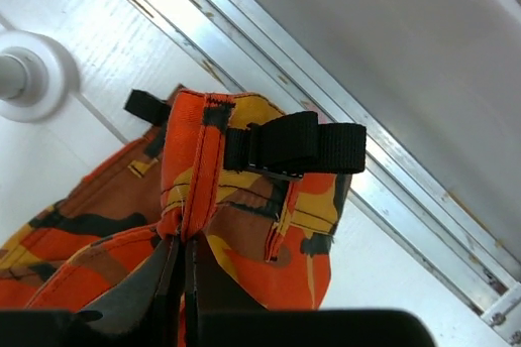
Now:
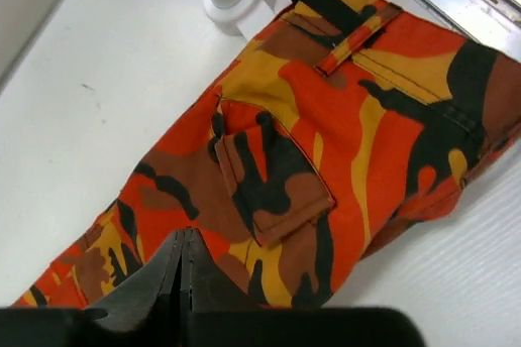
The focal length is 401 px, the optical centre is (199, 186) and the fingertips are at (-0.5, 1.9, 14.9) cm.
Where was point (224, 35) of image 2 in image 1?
[22, 126]
